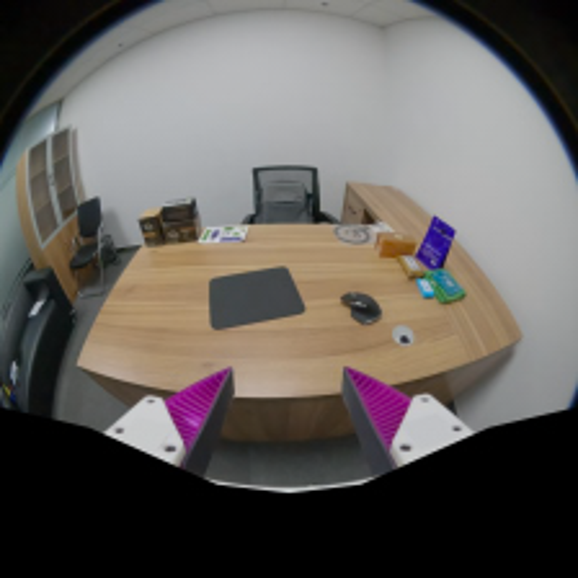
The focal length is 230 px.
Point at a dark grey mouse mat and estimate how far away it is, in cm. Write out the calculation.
Position in the image: (251, 300)
Edges: (209, 305), (295, 288)
Size in pixels = √((295 − 209)² + (305 − 288)²) = 88 px
Physical size ≈ 25.6 cm
Depth = focal length × physical size / size in pixels = 230 × 25.6 / 88 = 66.9 cm
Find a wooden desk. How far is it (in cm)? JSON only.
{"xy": [181, 331], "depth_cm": 54.3}
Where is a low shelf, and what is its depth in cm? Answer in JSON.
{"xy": [174, 225], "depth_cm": 80.5}
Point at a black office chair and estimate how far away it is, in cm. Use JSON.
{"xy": [282, 197], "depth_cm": 127.8}
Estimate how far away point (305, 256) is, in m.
0.800
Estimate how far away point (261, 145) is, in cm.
162.4
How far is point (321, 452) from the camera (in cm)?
90.1
